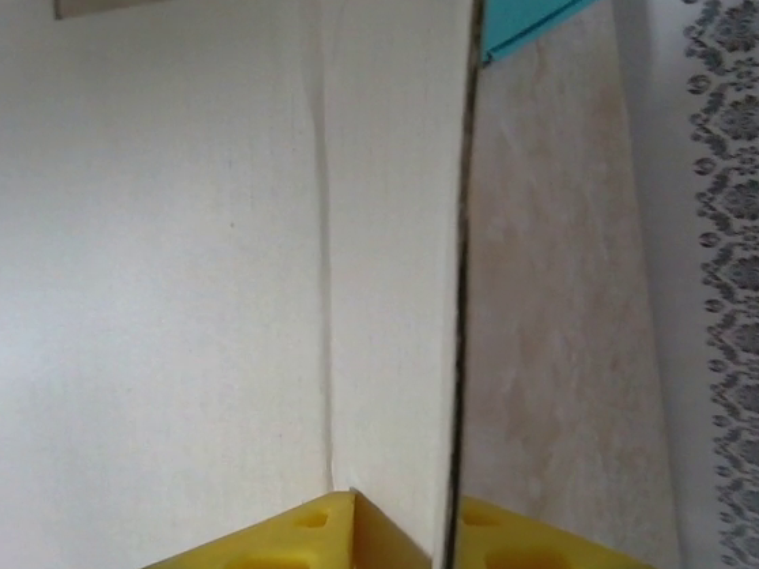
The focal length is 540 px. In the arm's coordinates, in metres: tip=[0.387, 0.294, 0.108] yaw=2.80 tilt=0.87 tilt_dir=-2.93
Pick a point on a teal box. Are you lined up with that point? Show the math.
Teal box: at (521, 11)
Spot straight below the gripper: (161, 426)
Error right in the picture ~ 0.147 m
Error up in the picture ~ 0.165 m
Picture right, in the arm's axes = (cos(yaw), sin(yaw)) = (cos(2.80), sin(2.80)) = (-0.942, 0.335)
Picture up, in the arm's axes = (-sin(yaw), cos(yaw)) = (-0.335, -0.942)
Move = error right * picture right + error up * picture up = 0.147 * (-0.942, 0.335) + 0.165 * (-0.335, -0.942) = (-0.194, -0.106) m
Goal = tip + move = (0.387, 0.294) + (-0.194, -0.106) = (0.193, 0.188) m
Length of the move = sqrt((-0.194)**2 + (-0.106)**2) = 0.221 m
Lined up (within 0.02 m)? 0.221 >= 0.02, so no
